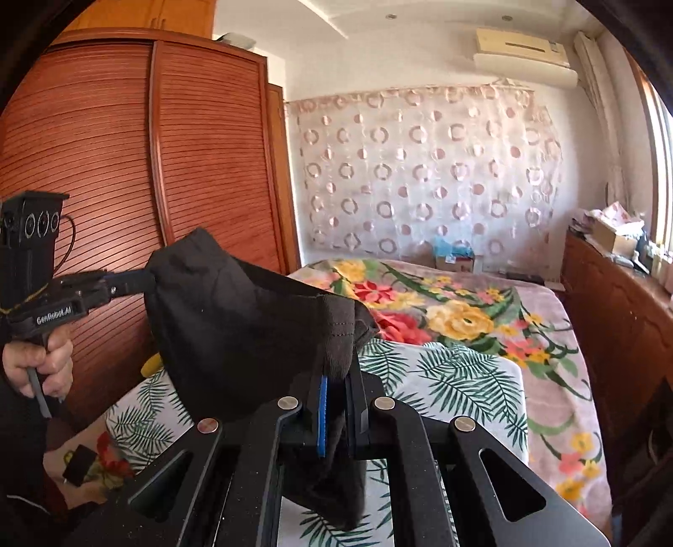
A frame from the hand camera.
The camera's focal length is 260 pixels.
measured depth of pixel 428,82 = 147.2 centimetres.
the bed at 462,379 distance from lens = 39.5 centimetres.
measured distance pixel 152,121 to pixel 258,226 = 76.2 centimetres.
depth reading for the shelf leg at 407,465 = Not found.
